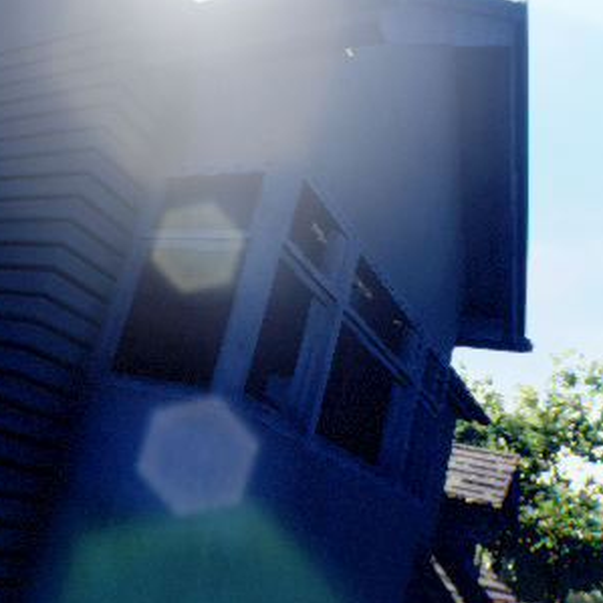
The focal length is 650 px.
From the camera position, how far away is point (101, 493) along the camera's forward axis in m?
3.61

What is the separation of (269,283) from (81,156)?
1504mm

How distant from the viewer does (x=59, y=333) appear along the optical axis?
12.4ft

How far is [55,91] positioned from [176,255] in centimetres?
145

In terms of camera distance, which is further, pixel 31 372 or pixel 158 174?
pixel 158 174

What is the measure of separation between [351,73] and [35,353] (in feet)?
9.19

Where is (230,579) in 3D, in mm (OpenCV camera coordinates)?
(-408, 1595, 3587)

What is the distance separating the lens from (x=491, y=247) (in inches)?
292

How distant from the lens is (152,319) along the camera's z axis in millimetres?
4273

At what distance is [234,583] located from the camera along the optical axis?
143 inches

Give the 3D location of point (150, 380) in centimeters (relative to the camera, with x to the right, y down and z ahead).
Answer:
(-93, 49, 385)

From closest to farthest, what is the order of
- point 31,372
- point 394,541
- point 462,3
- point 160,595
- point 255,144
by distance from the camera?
point 160,595
point 31,372
point 255,144
point 462,3
point 394,541

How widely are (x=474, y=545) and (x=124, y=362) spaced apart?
47.2ft

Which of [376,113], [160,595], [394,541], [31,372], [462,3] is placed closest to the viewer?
[160,595]

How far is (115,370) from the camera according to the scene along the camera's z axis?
4.25 m

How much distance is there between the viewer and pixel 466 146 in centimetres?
701

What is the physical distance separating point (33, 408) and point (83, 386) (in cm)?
41

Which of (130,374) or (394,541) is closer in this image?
(130,374)

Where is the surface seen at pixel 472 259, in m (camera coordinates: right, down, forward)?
(1.83, -0.44, 7.55)

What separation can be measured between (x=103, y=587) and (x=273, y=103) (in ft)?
10.2

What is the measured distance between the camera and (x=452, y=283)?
726 centimetres

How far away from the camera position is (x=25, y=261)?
3.87 m

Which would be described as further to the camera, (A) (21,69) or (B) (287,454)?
(A) (21,69)
